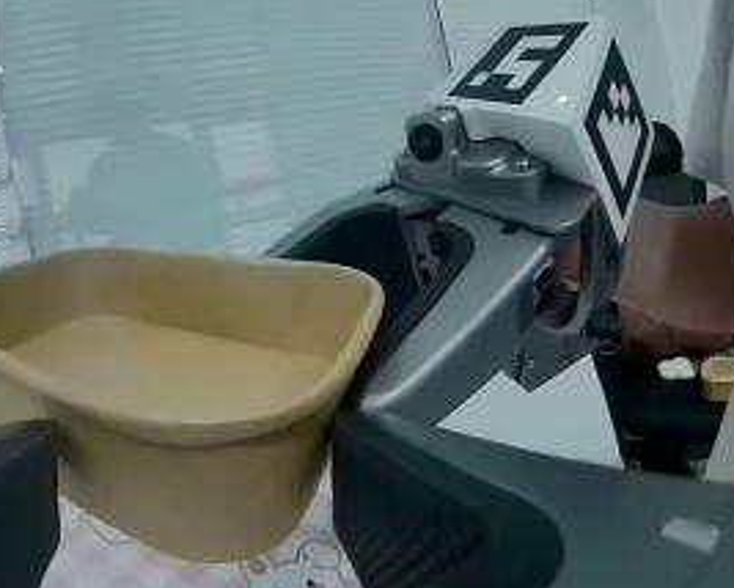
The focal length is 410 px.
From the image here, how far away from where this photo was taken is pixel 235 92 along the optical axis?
2.347 ft

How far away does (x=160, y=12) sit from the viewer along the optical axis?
1.926 ft

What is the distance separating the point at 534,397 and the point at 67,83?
33.29 inches

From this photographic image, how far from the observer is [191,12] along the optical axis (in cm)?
62.3

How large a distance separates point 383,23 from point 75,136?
0.771m

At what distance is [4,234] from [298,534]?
2.070ft

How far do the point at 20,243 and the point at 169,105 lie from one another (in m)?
0.372

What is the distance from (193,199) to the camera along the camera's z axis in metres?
0.709

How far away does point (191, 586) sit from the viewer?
28.9cm

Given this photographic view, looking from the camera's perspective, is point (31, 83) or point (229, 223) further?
point (229, 223)

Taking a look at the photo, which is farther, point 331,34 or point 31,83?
point 331,34

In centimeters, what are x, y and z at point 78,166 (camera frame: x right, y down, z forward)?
(-47.9, -21.2, 56.1)

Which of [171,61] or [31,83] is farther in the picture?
[171,61]

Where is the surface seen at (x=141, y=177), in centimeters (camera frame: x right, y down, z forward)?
(-39.0, -20.4, 63.7)

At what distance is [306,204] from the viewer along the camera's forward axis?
869 millimetres

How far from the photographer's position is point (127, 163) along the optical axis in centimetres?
61.6

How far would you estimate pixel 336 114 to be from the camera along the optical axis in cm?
87.3

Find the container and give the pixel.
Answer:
(166, 369)
